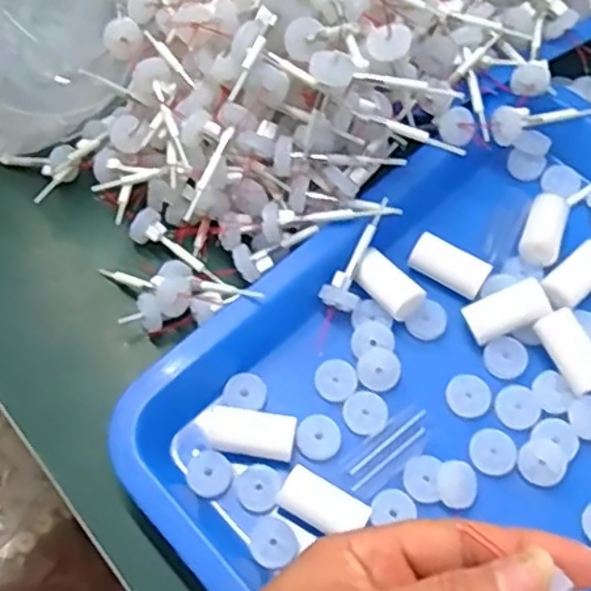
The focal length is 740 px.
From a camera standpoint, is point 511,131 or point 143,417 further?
point 511,131

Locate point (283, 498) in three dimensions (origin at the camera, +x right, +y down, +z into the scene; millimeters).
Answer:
(-6, 92, 341)

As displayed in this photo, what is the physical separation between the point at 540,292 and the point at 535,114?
11.1 centimetres

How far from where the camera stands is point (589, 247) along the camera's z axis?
40.5 centimetres

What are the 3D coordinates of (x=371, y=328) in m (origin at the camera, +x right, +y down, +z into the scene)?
(0.039, 0.017, 0.382)

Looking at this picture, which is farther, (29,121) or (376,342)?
(29,121)

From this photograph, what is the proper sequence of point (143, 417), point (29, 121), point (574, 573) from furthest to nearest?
point (29, 121)
point (143, 417)
point (574, 573)

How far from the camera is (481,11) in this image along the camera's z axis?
1.425ft

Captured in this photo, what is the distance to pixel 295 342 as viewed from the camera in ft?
1.272

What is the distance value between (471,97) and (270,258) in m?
0.146

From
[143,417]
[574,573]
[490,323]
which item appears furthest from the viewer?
[490,323]

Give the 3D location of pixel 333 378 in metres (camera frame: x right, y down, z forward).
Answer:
(0.019, 0.042, 0.376)

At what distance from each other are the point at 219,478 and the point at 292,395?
5.7 cm

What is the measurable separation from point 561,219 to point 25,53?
1.006ft

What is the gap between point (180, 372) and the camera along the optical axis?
0.357 metres

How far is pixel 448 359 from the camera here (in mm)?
386

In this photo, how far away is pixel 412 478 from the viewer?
35.3cm

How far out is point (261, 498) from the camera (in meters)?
0.350

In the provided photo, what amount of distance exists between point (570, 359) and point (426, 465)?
87 millimetres

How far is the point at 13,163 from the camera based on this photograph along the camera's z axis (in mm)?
448

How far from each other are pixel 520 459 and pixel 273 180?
7.29 inches

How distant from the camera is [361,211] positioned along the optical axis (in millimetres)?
389

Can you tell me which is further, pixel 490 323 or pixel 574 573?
pixel 490 323
